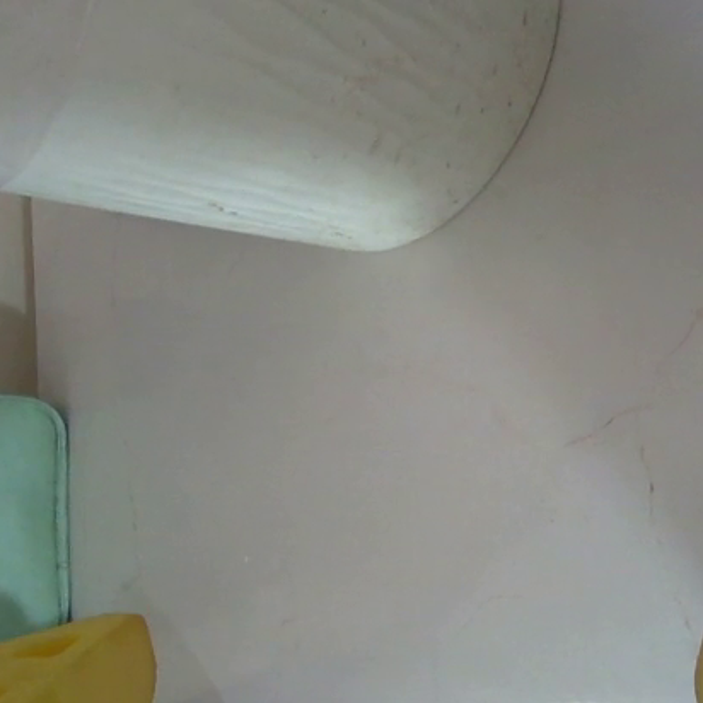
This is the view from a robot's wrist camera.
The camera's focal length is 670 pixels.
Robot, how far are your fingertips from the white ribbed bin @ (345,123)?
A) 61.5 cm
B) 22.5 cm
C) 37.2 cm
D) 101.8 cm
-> B
